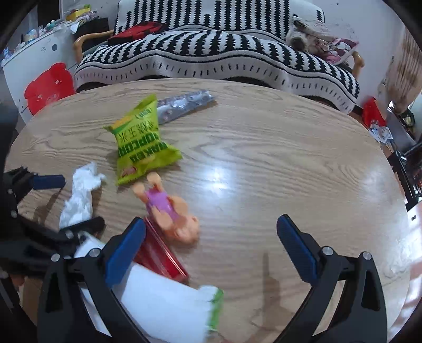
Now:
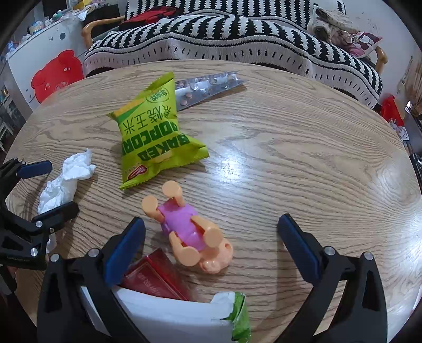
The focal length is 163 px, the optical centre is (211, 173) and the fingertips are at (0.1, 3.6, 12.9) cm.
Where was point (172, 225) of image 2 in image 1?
[154, 202]
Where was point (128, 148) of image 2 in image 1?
[122, 152]
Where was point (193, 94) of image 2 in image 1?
[173, 110]
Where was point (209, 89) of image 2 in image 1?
[185, 105]
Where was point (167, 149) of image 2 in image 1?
[151, 153]
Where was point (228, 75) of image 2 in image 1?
[202, 93]
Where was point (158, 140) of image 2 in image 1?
[144, 146]
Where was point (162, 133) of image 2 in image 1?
[147, 141]
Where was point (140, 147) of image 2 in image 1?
[132, 151]
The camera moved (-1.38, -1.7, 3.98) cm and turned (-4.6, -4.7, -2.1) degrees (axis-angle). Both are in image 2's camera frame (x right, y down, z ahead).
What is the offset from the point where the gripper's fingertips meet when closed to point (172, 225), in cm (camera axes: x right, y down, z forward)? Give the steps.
Match in image 1: (154, 202)
Lens distortion: small
With the camera's turn undone = (154, 202) rotated by (4.6, 4.7, 2.1) degrees = (168, 186)
Parallax in y = 186 - 225 = -39 px
Pixels from centre = 186 - 173 = 13 px
Depth = (focal length × move down - pixels from centre × move ahead) / parallax = (163 × (-1.7) - 13 × 3.98) / (-39) = (-277.1 - 51.74) / (-39) = -328.84 / (-39) = 8.4 cm
Right of the camera = (x - centre x) × depth / focal length = (172 - 211) × 8.4 / 163 = -2.0 cm
Down from the camera = (y - centre y) × depth / focal length = (225 - 173) × 8.4 / 163 = 2.7 cm
From the fingertips = (right, down, depth) - fingertips = (-2.0, 2.7, 8.4) - (0.1, 3.6, 12.9) = (-2.1, -0.9, -4.5) cm
Between the fingers? no
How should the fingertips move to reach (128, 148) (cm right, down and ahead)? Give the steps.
Match in image 1: (122, 152)
Lens distortion: too large to triangulate
Estimated depth ≈ 11.1 cm
Right of the camera ≈ -6.3 cm
Down from the camera ≈ -1.9 cm
From the fingertips = (right, down, depth) - fingertips = (-6.3, -1.9, 11.1) - (0.1, 3.6, 12.9) = (-6.4, -5.5, -1.8) cm
Between the fingers? no
